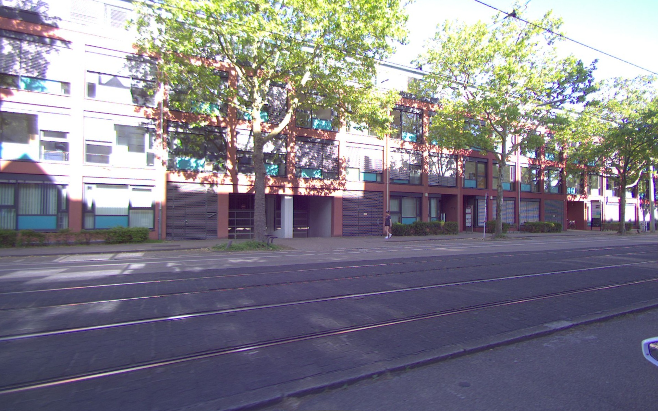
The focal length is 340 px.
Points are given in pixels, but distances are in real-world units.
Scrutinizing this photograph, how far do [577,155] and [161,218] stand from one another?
114 feet

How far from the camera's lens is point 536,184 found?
33595 millimetres

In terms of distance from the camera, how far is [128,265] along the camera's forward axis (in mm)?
9708

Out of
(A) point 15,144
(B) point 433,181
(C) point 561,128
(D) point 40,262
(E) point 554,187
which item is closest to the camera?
(D) point 40,262

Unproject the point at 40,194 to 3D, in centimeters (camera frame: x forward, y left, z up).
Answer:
(1760, 1520, 68)

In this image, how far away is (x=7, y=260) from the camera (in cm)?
1117

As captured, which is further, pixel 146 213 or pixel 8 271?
pixel 146 213

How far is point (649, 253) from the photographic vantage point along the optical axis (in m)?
11.7

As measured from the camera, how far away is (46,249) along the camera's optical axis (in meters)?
13.6

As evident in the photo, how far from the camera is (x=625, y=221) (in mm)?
37781

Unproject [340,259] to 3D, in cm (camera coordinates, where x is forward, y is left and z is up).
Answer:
(1026, -29, -150)

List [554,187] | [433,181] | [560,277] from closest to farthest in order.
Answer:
[560,277] → [433,181] → [554,187]

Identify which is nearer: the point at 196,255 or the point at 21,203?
the point at 196,255

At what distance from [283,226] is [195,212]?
543 centimetres

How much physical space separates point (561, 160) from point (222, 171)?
34.1 m

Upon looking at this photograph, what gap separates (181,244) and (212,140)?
10.5 meters

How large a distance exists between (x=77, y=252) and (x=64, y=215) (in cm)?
514

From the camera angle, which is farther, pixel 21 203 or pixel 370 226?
pixel 370 226

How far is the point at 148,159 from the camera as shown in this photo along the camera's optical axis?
73.2 feet

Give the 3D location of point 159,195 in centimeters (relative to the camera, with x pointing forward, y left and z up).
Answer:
(1837, 934, 69)

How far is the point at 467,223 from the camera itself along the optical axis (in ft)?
90.0

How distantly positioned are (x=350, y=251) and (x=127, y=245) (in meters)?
9.99

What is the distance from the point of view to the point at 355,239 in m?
20.1
